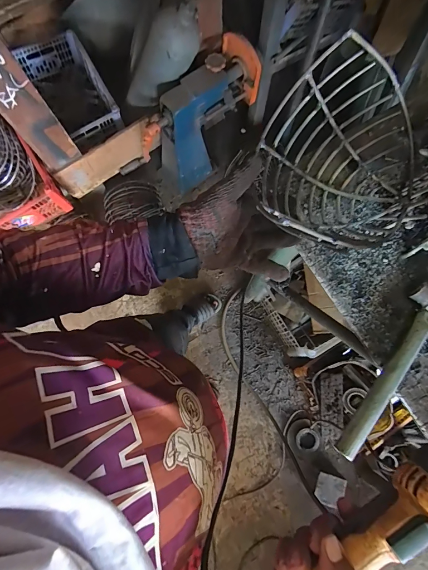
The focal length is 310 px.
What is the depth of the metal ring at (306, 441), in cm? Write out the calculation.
Opposite edges: (295, 439), (320, 439)
Real span ≈ 9.4 cm
Span in pixels = 320 - 295 = 25 px
Distance from the camera = focal length · real span / span in pixels = 310 · 9.4 / 25 = 116.6 cm
